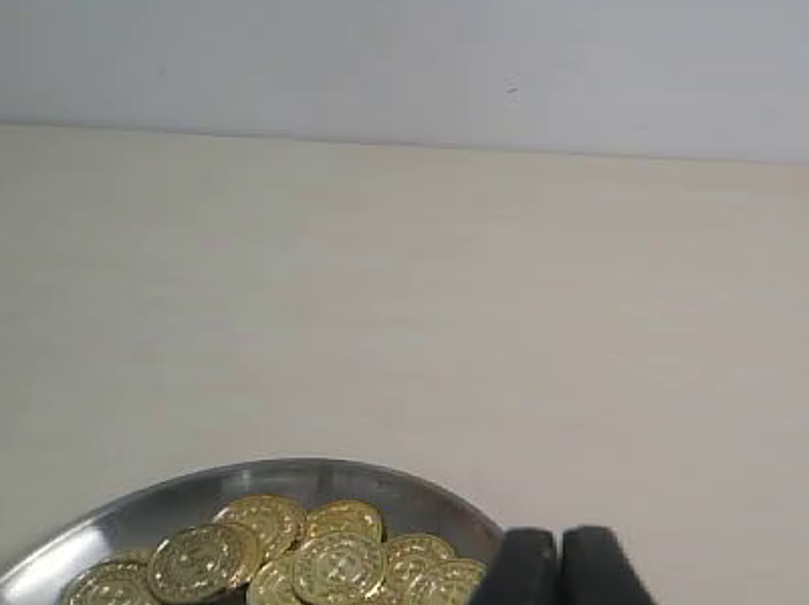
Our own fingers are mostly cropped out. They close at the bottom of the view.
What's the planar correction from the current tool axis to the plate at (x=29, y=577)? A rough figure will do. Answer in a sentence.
The in-plane displacement from the gripper axis to the plate at (x=29, y=577) amounts to 7 inches to the left and 5 inches down.

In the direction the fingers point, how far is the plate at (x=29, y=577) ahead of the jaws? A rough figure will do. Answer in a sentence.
The remaining forward travel before the fingers are even with the plate at (x=29, y=577) is 8 inches.

